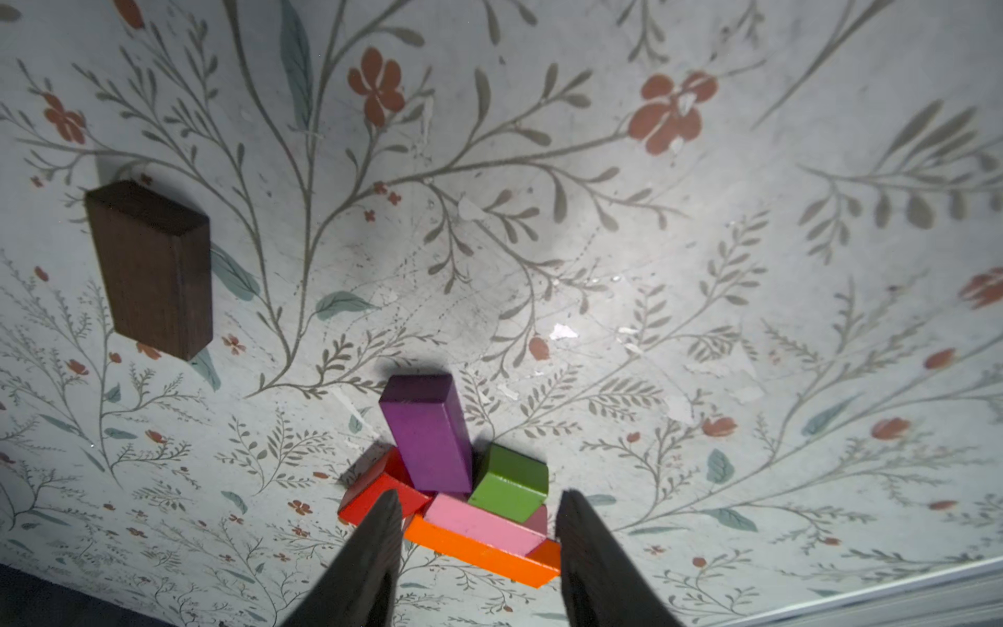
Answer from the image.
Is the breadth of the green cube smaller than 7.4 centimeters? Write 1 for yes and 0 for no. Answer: 1
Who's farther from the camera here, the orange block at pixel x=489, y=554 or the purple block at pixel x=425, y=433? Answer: The orange block is farther.
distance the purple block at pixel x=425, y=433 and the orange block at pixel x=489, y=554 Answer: I'd say 10.2 centimeters.
